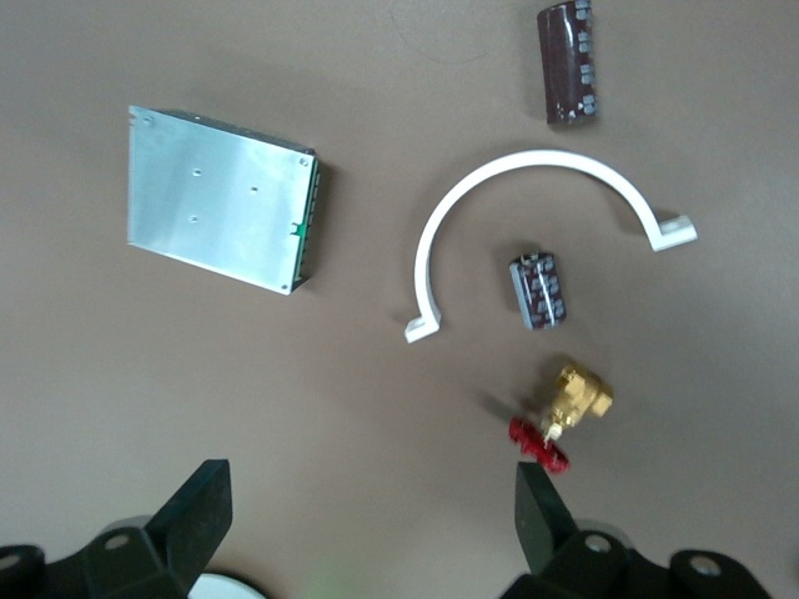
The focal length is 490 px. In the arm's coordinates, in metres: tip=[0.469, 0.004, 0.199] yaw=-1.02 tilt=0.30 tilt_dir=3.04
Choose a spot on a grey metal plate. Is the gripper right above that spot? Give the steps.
Grey metal plate: pixel (221, 214)
Spot straight below the gripper: (441, 298)
Error right in the image ≈ -0.148 m
Error up in the image ≈ 0.067 m
Image right, in the arm's axes = (cos(yaw), sin(yaw)) = (cos(-1.02), sin(-1.02)) = (0.523, -0.852)
Image up, in the arm's axes = (-sin(yaw), cos(yaw)) = (0.852, 0.523)
Move = error right * image right + error up * image up = -0.148 * (0.523, -0.852) + 0.067 * (0.852, 0.523) = (-0.020, 0.161) m
New position = tip + move = (0.469, 0.004) + (-0.020, 0.161) = (0.449, 0.165) m
Length of the move = sqrt((-0.020)^2 + 0.161^2) = 0.162 m
Lined up (within 0.02 m)? 0.162 >= 0.02, so no
